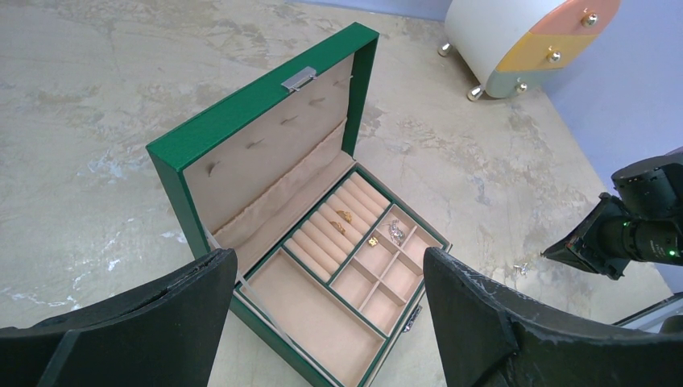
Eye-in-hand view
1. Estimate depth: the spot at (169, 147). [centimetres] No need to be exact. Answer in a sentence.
The spot at (169, 147) sits 20 cm from the camera.
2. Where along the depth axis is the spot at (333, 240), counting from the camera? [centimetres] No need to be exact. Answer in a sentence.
The spot at (333, 240) has a depth from the camera of 39 cm.
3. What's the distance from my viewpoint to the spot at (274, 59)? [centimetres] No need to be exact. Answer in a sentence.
The spot at (274, 59) sits 57 cm from the camera.
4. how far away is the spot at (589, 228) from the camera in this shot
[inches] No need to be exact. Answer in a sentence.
From the lens, the spot at (589, 228) is about 18 in away.
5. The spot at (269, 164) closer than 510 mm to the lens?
Yes
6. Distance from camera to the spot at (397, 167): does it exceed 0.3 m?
Yes
